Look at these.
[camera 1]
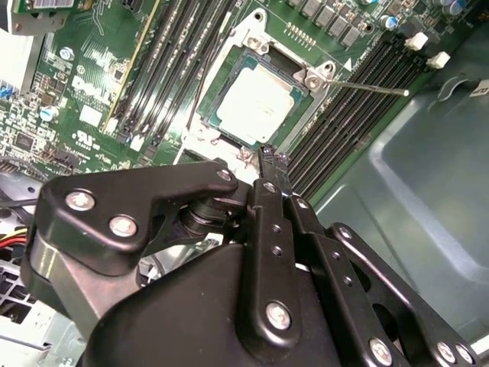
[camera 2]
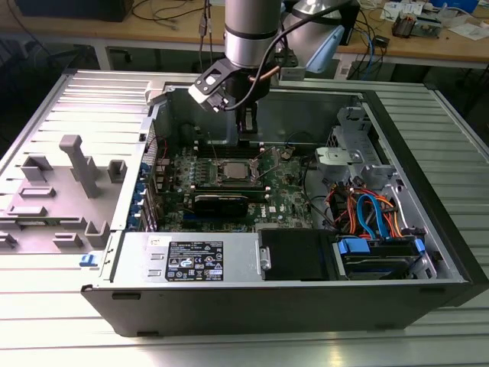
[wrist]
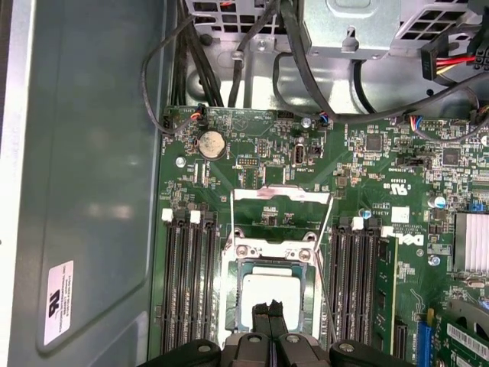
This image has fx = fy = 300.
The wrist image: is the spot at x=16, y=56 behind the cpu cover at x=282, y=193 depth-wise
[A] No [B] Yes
[A] No
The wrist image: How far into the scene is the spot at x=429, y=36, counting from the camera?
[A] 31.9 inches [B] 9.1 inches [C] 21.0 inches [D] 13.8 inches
[B] 9.1 inches
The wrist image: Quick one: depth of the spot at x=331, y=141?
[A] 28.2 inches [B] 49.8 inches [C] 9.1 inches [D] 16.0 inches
[C] 9.1 inches
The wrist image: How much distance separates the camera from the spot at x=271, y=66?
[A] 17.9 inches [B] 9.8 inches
[B] 9.8 inches
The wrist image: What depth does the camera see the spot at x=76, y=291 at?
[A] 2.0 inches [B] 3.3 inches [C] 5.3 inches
[C] 5.3 inches
